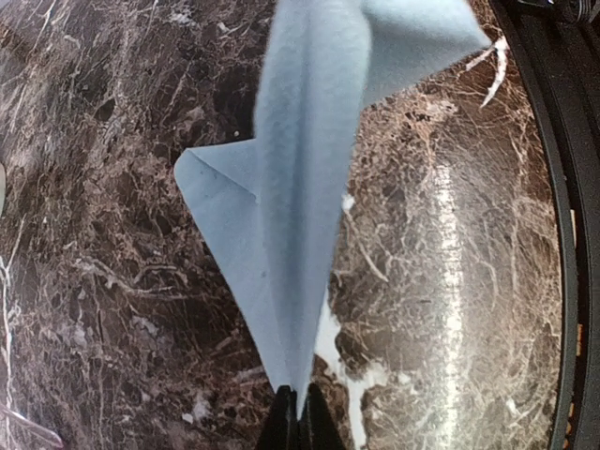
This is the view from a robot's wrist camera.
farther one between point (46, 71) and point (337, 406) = point (46, 71)
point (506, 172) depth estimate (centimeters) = 12.3
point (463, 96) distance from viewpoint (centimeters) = 13.2
